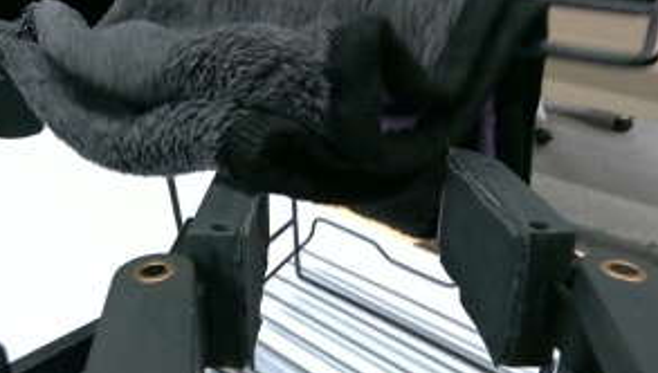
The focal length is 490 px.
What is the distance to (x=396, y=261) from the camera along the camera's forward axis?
0.433m

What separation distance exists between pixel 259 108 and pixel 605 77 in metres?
1.372

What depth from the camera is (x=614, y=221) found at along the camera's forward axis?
4.621 ft

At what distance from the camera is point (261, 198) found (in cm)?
8.7

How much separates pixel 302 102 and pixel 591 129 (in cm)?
198.4

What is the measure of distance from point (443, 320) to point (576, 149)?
1.550m

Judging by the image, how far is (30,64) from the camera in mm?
141

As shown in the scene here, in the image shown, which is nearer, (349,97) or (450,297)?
(349,97)

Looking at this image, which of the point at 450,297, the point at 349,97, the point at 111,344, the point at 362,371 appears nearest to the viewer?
the point at 111,344

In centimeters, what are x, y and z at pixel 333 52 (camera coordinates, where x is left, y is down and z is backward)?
(-0.1, -2.8, -10.2)

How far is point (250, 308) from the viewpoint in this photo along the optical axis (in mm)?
78

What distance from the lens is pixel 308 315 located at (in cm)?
38.6

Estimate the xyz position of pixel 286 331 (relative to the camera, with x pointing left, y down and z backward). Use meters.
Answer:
(0.033, 0.109, -0.375)

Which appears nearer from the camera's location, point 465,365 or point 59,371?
point 59,371

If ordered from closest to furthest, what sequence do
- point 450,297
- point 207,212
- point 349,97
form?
1. point 207,212
2. point 349,97
3. point 450,297

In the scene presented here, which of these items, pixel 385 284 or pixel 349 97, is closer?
pixel 349 97

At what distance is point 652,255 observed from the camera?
1301mm

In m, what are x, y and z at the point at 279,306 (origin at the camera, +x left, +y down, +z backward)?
(0.039, 0.095, -0.392)

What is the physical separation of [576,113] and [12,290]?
199.3 centimetres

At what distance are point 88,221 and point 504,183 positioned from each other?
473 mm

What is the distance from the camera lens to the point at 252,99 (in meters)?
0.104

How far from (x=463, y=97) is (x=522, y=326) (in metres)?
0.063

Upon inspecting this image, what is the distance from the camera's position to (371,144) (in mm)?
108
